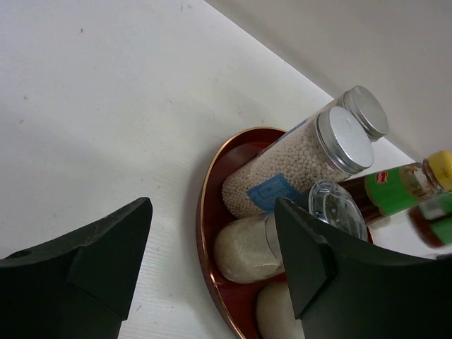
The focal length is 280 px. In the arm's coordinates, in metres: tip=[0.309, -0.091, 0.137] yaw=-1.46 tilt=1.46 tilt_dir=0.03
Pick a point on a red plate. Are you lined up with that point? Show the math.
Red plate: at (234, 299)
Where the gripper would land if lowered vertically: (133, 255)
Gap right in the image ~ 0.105 m
Gap up in the image ~ -0.028 m
Image right, in the arm's axes = (cos(yaw), sin(yaw)) = (cos(-1.46), sin(-1.46)) = (0.111, -0.994)
Image up, in the arm's axes = (-sin(yaw), cos(yaw)) = (0.994, 0.111)
Move = gap right * image right + gap up * image up = 0.105 * (0.111, -0.994) + (-0.028) * (0.994, 0.111) = (-0.016, -0.107) m
Target = tip + move = (0.309, -0.091) + (-0.016, -0.107) = (0.293, -0.198) m
Distance to move = sqrt((-0.016)**2 + (-0.107)**2) = 0.108 m
Lined up (within 0.02 m)? 0.108 >= 0.02, so no
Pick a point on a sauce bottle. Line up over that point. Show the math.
Sauce bottle: at (383, 193)
Where the gripper would land if lowered vertically: (133, 255)
Gap right in the image ~ 0.160 m
Gap up in the image ~ 0.045 m
Image right, in the arm's axes = (cos(yaw), sin(yaw)) = (cos(-1.46), sin(-1.46)) = (0.111, -0.994)
Image up, in the arm's axes = (-sin(yaw), cos(yaw)) = (0.994, 0.111)
Move = gap right * image right + gap up * image up = 0.160 * (0.111, -0.994) + 0.045 * (0.994, 0.111) = (0.062, -0.154) m
Target = tip + move = (0.309, -0.091) + (0.062, -0.154) = (0.371, -0.245) m
Distance to move = sqrt(0.062**2 + (-0.154)**2) = 0.166 m
Lined up before moving (within 0.02 m)? 0.166 >= 0.02, so no
